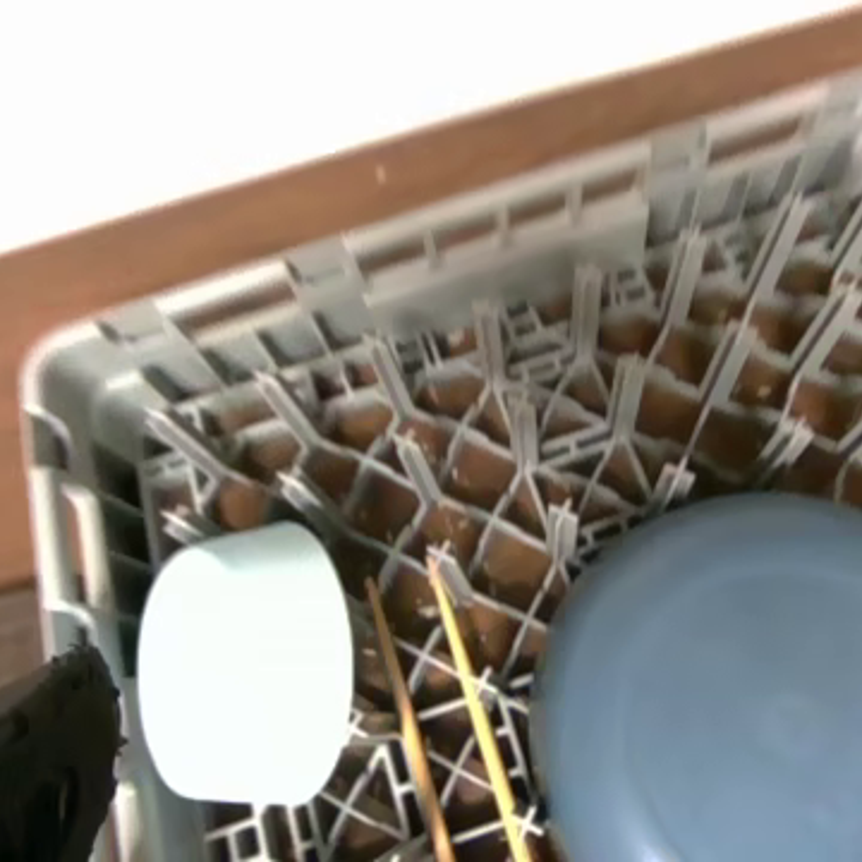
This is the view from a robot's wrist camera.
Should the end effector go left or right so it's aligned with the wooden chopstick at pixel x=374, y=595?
I'd say left.
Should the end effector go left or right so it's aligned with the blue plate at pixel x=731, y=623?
I'd say right.
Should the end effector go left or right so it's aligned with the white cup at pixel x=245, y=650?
I'd say left.
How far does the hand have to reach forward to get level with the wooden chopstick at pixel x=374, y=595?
0.247 meters.
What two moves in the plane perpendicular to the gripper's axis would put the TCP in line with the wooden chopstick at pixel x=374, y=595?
It's 0.055 meters left and 0.166 meters down.
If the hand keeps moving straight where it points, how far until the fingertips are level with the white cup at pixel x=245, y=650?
Approximately 0.158 meters.
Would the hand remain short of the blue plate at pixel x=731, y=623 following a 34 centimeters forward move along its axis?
no
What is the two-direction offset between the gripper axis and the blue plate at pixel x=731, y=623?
It's 0.092 meters right and 0.116 meters down.
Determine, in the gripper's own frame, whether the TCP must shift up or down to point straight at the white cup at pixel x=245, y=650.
The gripper should go down.
